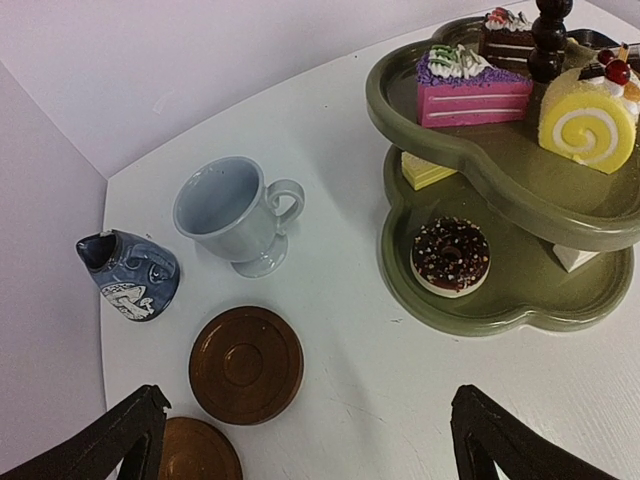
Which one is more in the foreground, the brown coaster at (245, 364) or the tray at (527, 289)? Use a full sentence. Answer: Of the tray at (527, 289) and the brown coaster at (245, 364), the one nearer the lens is the tray.
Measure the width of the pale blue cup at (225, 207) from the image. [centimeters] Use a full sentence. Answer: Measured across, the pale blue cup at (225, 207) comes to 11.0 cm.
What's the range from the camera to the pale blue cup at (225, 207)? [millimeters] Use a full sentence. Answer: Measured from the camera, the pale blue cup at (225, 207) is 329 mm away.
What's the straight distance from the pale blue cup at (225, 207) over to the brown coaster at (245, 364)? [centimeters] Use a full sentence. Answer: The vector from the pale blue cup at (225, 207) to the brown coaster at (245, 364) has a length of 15.1 cm.
